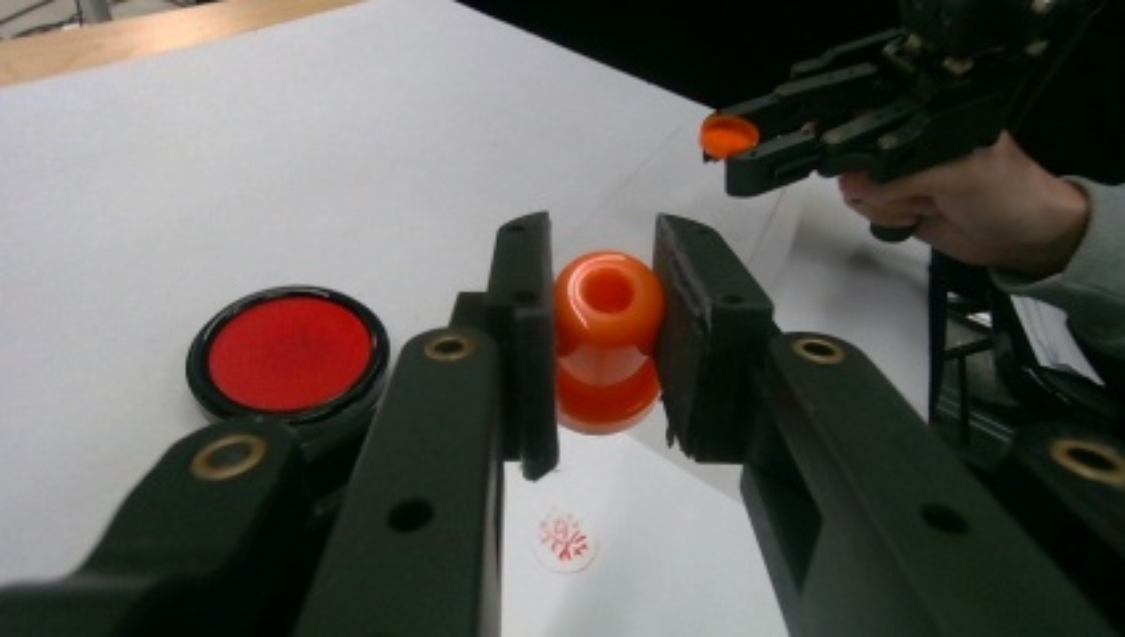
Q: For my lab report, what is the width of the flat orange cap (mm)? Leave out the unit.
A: 25
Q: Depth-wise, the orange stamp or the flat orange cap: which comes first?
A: orange stamp
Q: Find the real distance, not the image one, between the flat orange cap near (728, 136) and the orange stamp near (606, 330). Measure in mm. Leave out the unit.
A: 211
